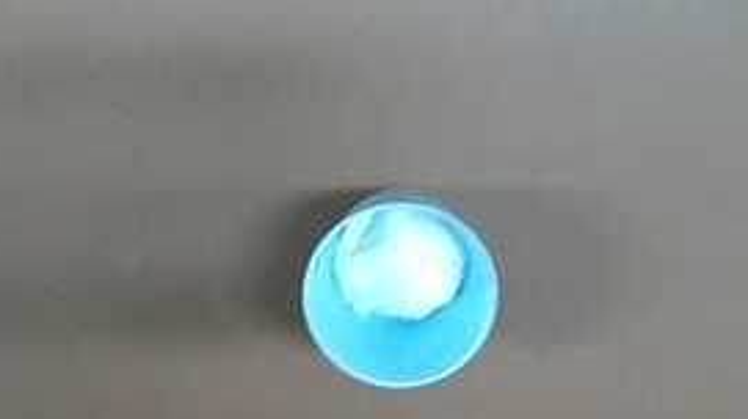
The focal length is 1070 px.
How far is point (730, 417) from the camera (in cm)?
52.3
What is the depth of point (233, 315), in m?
0.512
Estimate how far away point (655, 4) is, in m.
0.464
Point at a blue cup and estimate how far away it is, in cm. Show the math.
Pixel: (404, 279)
Edge pixels: (333, 363), (467, 228)
Span in the image = √((467 − 333)² + (363 − 228)²) = 190 px
Physical span ≈ 8.2 cm
Depth = focal length × physical span / span in the image = 1070 × 8.2 / 190 = 46.2 cm
